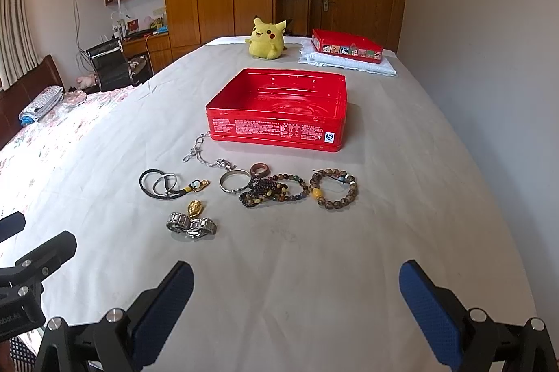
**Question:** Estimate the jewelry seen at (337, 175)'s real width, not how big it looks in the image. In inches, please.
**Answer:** 2.7 inches.

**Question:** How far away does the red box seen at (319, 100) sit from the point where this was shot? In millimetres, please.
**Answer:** 570 millimetres.

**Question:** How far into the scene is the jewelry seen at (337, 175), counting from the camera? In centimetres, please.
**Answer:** 37.8 centimetres.

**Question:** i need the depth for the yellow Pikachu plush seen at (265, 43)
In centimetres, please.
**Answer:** 74.9 centimetres.

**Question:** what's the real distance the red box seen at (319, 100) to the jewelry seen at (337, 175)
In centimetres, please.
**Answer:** 27.6 centimetres.

